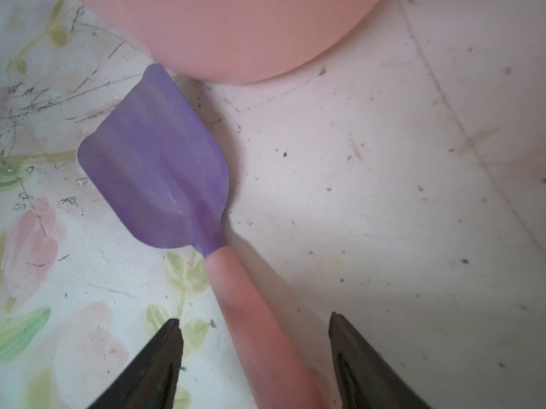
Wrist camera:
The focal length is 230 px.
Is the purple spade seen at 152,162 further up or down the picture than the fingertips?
In the picture, the purple spade seen at 152,162 appears further up.
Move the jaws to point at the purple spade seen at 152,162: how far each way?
5.9 centimeters to the left and 4.7 centimeters up to line up with the purple spade seen at 152,162.
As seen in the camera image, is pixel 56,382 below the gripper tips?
Yes.
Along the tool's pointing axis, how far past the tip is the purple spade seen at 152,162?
That'd be 6.4 centimeters.
